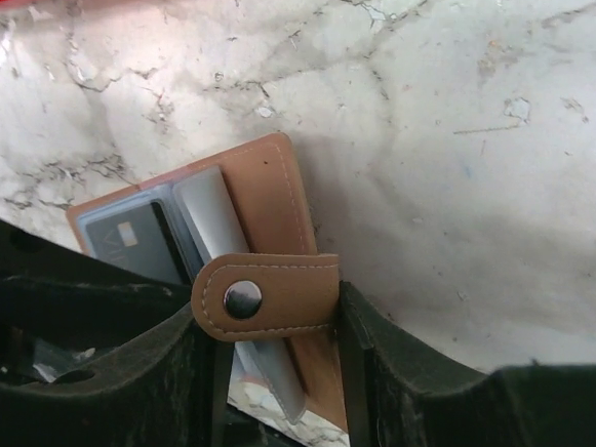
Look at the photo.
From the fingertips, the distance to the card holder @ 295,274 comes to 2.8 centimeters.
